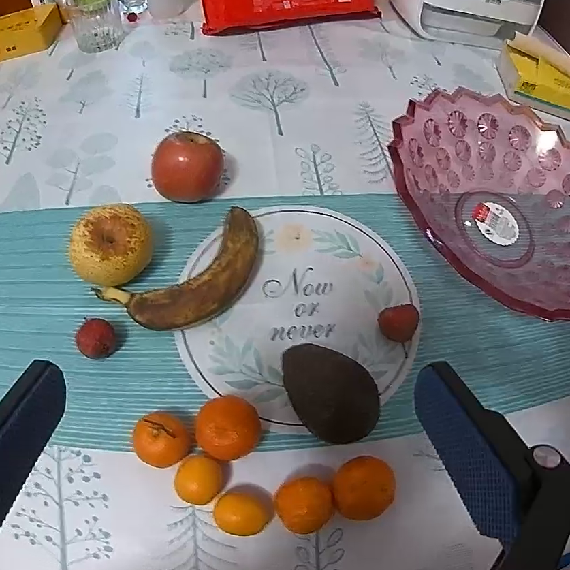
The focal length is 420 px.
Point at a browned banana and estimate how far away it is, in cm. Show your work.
Pixel: (197, 299)
Edge pixels: (131, 316), (259, 241)
Apparent size = sqrt((259 - 131)^2 + (316 - 241)^2) = 148 px
Actual size: about 11.8 cm
Distance = focal length * actual size / apparent size = 420 * 11.8 / 148 = 33.5 cm
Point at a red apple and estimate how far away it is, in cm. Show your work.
Pixel: (186, 164)
Edge pixels: (151, 166), (223, 166)
Apparent size = 223 - 151 = 72 px
Actual size: about 6.4 cm
Distance = focal length * actual size / apparent size = 420 * 6.4 / 72 = 37.3 cm
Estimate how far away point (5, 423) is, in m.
0.08
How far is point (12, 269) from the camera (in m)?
0.36
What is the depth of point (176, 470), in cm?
26.5
